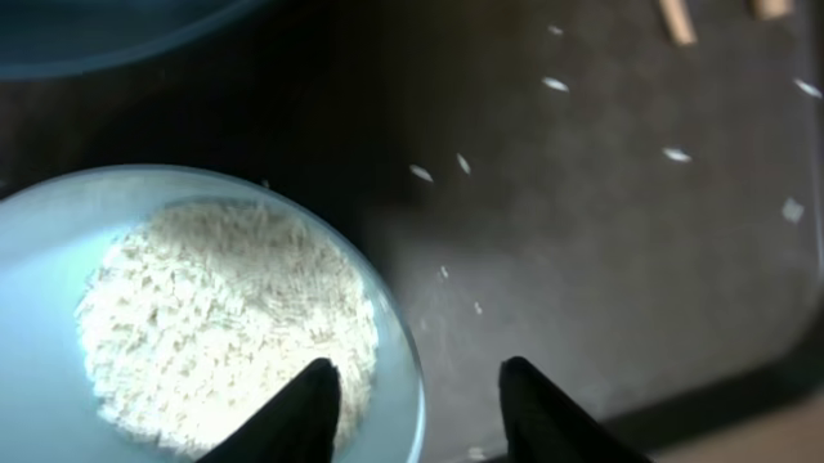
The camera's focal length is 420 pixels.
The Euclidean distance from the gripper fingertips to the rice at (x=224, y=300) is 7.0 centimeters.
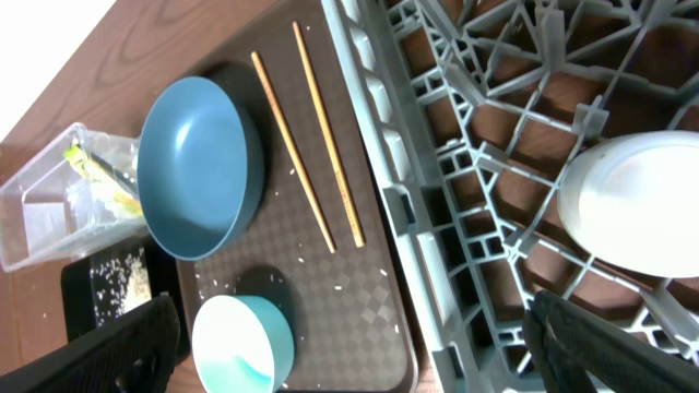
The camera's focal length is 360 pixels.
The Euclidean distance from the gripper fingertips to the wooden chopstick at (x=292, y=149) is 28.9 centimeters.
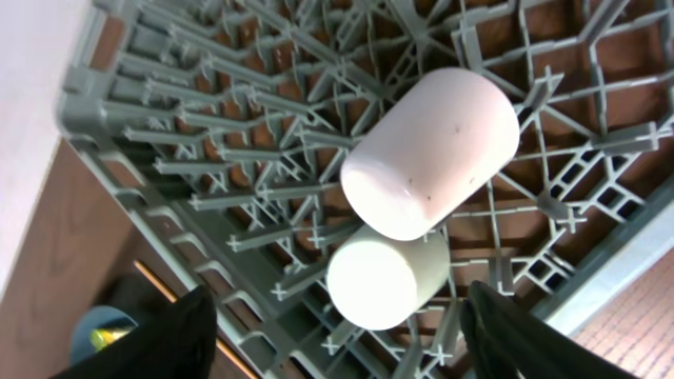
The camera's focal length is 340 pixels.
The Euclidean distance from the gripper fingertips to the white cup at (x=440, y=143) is 11.0 centimeters.
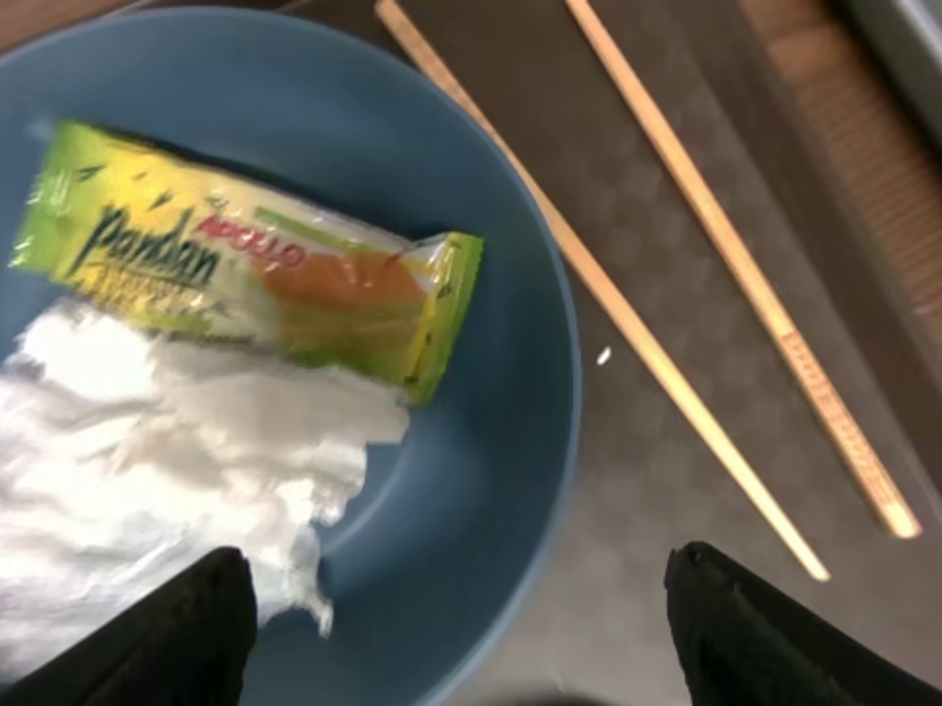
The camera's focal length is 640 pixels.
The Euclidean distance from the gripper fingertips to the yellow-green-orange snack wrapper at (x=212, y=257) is 12.9 centimeters.
